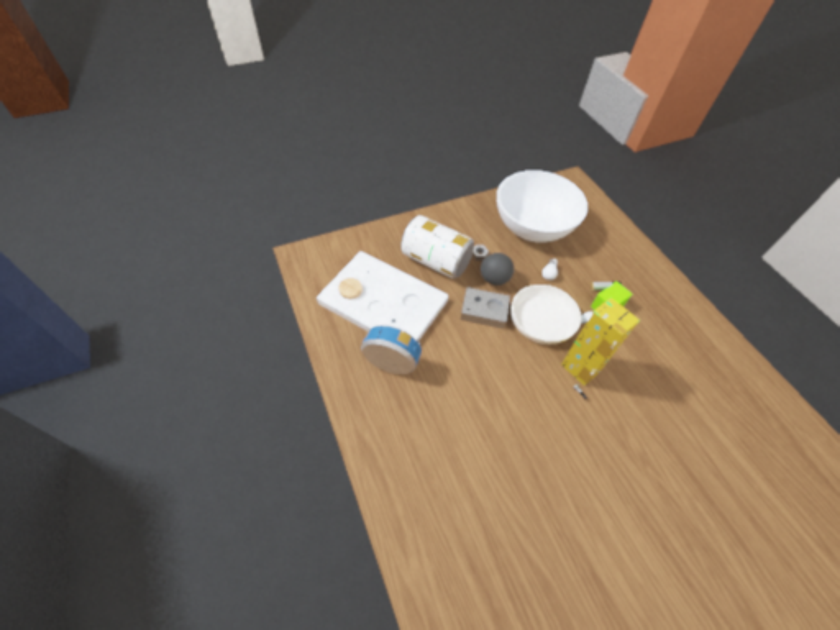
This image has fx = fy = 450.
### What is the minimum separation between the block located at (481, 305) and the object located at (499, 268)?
2.0 centimetres.

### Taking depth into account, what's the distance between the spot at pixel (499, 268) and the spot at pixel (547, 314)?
11.2 centimetres.

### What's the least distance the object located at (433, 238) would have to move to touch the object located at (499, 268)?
2.6 centimetres.

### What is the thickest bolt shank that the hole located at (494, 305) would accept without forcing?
2.7 centimetres.

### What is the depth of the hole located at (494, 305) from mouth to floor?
0.8 centimetres.

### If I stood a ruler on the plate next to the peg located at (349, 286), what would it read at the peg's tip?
1.1 centimetres.

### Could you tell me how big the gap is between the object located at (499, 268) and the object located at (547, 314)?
2.8 centimetres.

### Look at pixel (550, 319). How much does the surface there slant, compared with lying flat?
0 degrees.

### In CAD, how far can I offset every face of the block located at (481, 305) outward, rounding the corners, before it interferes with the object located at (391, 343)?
10.6 centimetres.

